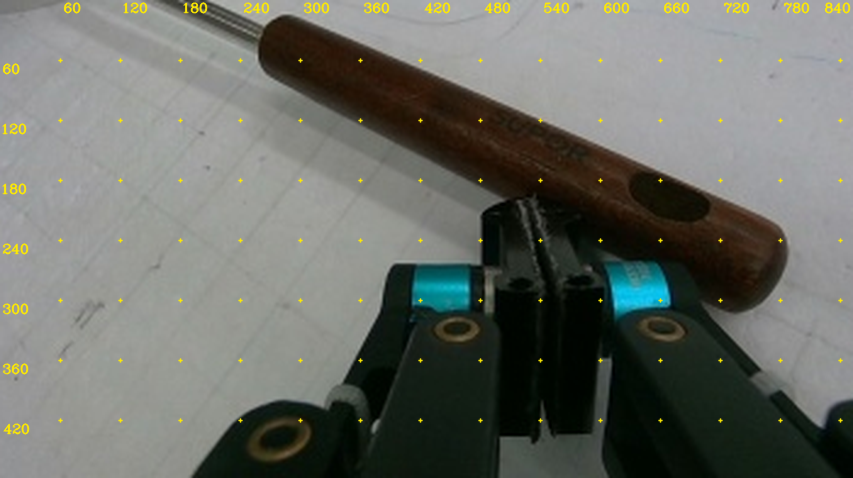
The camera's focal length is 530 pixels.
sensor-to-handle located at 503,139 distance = 4 inches
